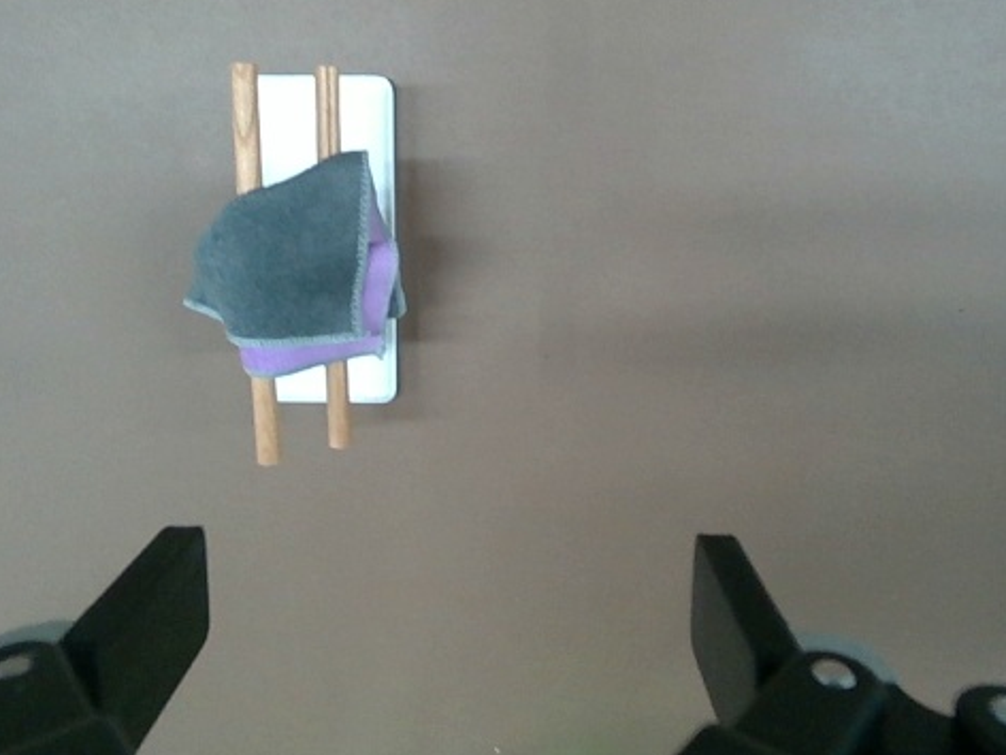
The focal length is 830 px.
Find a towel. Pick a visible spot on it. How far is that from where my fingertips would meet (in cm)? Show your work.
Where the fingertips would meet: at (453, 579), depth ≈ 16.4 cm
Towel: at (297, 259), depth ≈ 46.4 cm
Forward = object depth − fingertip depth = 46.4 − 16.4 = 30.0 cm
Right of the fingertips ≈ -10.6 cm
Down from the fingertips ≈ -6.7 cm
Total distance = √(forward² + right² + down²) = √(30.0² + (-10.6)² + (-6.7)²) = 32.5 cm
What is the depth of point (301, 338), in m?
0.469
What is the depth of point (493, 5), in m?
0.585
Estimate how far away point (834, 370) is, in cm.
62.5
